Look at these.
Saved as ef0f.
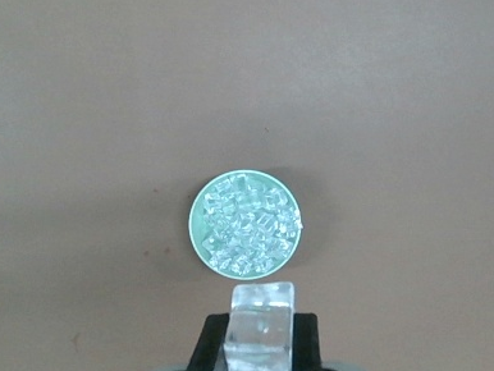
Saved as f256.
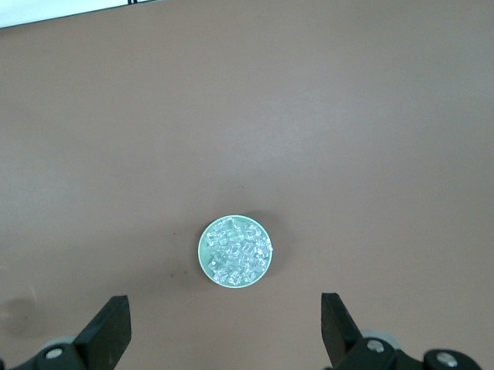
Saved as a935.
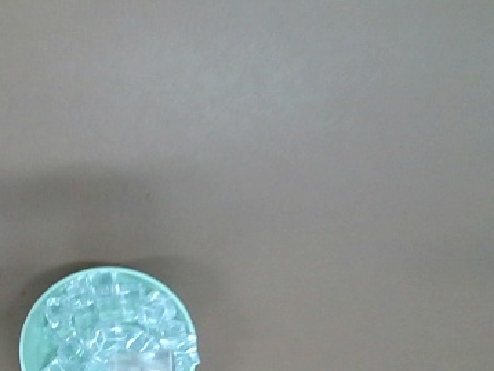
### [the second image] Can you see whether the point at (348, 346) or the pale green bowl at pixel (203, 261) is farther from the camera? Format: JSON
{"result": "pale green bowl at pixel (203, 261)"}

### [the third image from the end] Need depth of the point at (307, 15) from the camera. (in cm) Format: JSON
{"result_cm": 60.9}

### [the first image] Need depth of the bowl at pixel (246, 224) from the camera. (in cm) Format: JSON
{"result_cm": 61.7}

